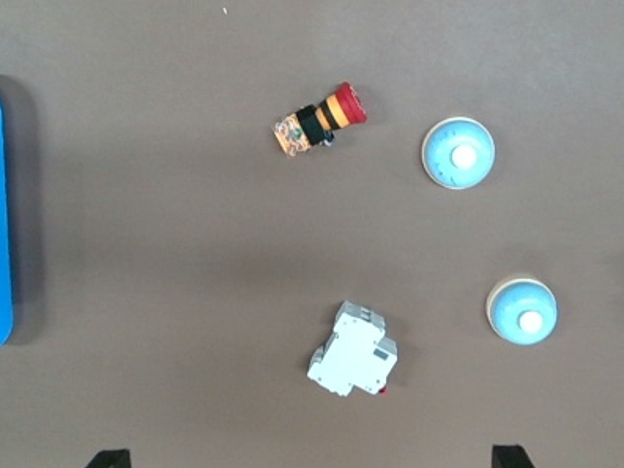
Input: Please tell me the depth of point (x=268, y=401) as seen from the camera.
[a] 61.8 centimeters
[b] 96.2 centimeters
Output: a
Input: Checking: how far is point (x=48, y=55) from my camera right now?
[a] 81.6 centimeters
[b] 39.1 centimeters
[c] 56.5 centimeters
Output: c
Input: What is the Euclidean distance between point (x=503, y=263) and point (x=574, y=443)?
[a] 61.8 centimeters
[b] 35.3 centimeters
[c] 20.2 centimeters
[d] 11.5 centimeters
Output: c
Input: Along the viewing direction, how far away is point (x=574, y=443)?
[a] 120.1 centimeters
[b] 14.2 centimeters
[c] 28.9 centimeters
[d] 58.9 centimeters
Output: d
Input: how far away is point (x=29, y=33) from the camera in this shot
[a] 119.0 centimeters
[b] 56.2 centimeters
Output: b
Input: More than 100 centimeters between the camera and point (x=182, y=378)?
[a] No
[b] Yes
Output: a
